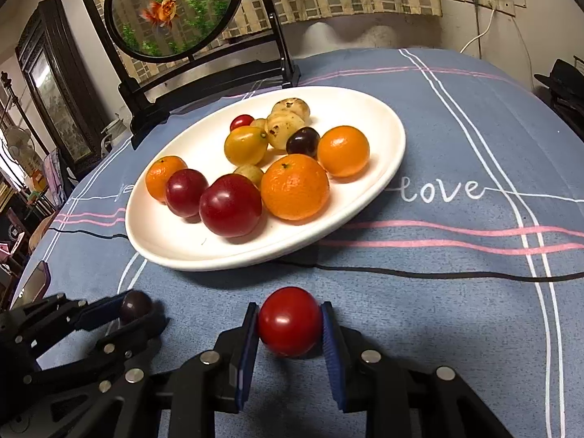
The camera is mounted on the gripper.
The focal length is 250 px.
From the red cherry tomato at column 289, row 321 to the white plate at column 172, row 242 it is 12.8cm.
Comparing the white plate with the red cherry tomato at column 289, row 321, the object at greater depth is the white plate.
The red cherry tomato at column 289, row 321 has a width of 2.8cm.
